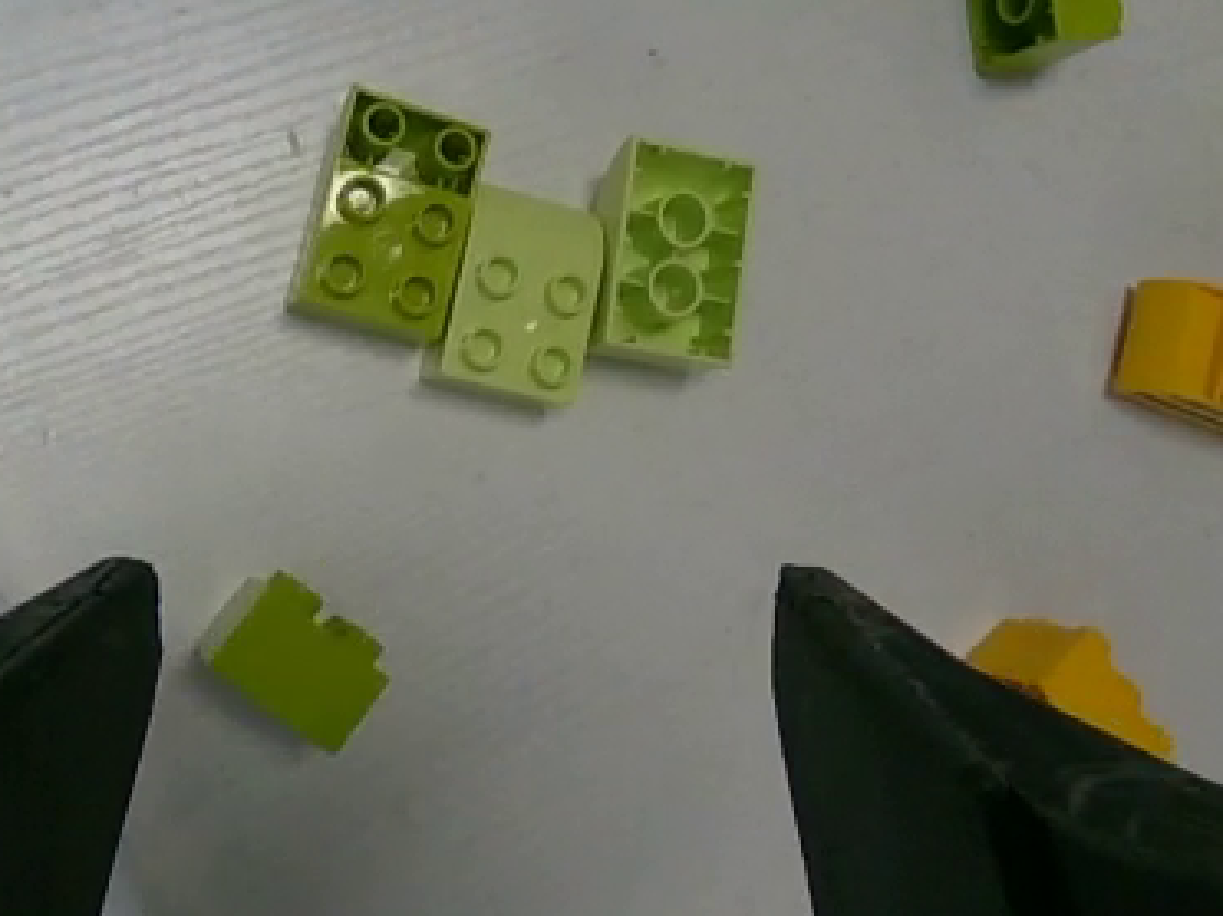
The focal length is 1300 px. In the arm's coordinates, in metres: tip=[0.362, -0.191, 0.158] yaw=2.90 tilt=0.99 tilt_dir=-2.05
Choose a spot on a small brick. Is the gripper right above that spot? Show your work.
Small brick: at (288, 654)
Where the gripper would land: (289, 567)
Error right in the picture ~ -0.001 m
Error up in the picture ~ -0.017 m
Picture right, in the arm's axes = (cos(yaw), sin(yaw)) = (cos(2.90), sin(2.90)) = (-0.971, 0.239)
Picture up, in the arm's axes = (-sin(yaw), cos(yaw)) = (-0.239, -0.971)
Move = error right * picture right + error up * picture up = -0.001 * (-0.971, 0.239) + (-0.017) * (-0.239, -0.971) = (0.005, 0.016) m
New position = tip + move = (0.362, -0.191) + (0.005, 0.016) = (0.367, -0.175) m
Distance to move = sqrt(0.005**2 + 0.016**2) = 0.017 m
Lined up (within 0.02 m)? 0.017 < 0.02, so yes
